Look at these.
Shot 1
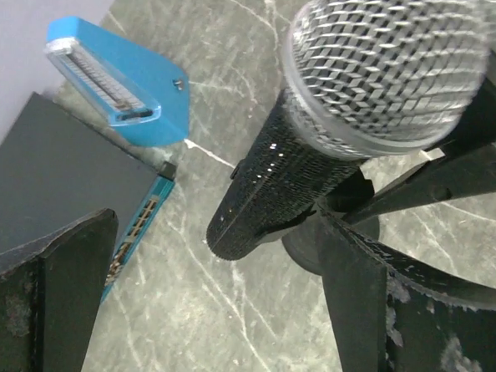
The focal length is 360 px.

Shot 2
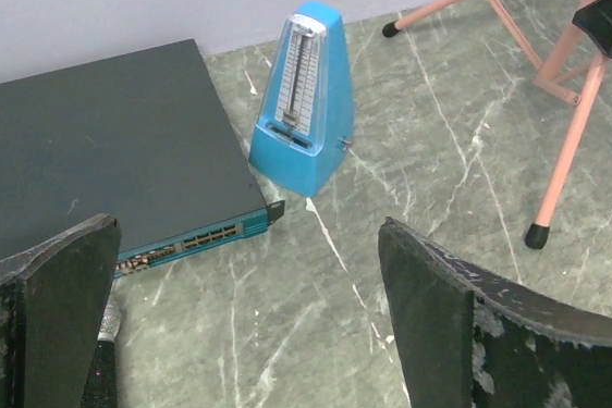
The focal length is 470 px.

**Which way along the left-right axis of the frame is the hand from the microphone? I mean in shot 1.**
left

